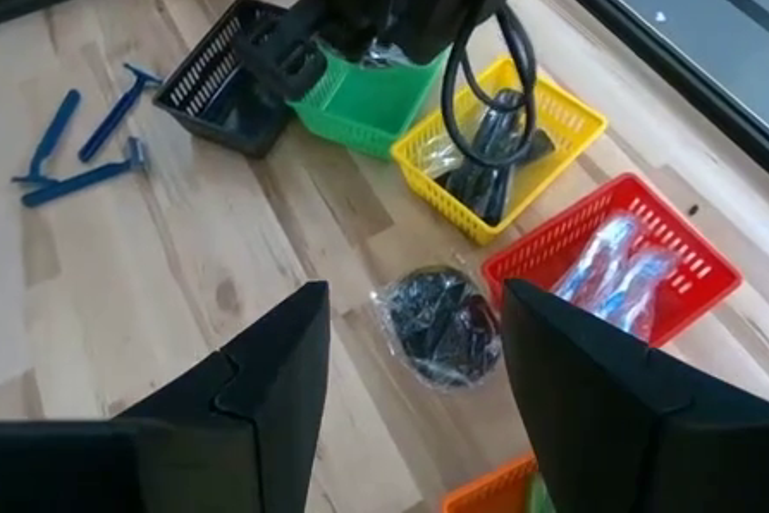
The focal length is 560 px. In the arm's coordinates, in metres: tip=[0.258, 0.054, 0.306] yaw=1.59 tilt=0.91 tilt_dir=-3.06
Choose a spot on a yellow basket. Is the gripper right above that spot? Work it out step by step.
Yellow basket: pixel (499, 152)
Spot straight below the gripper: (418, 474)
Offset right in the image ≈ 0.080 m
Offset up in the image ≈ 0.255 m
Image right, in the arm's axes = (cos(yaw), sin(yaw)) = (cos(1.59), sin(1.59)) = (-0.019, 1.000)
Image up, in the arm's axes = (-sin(yaw), cos(yaw)) = (-1.000, -0.019)
Move = offset right × image right + offset up × image up = 0.080 × (-0.019, 1.000) + 0.255 × (-1.000, -0.019) = (-0.257, 0.075) m
Target = tip + move = (0.258, 0.054) + (-0.257, 0.075) = (0.001, 0.129) m
Length of the move = √((-0.257)² + 0.075²) = 0.268 m
Lined up (within 0.02 m)? 0.268 ≥ 0.02, so no
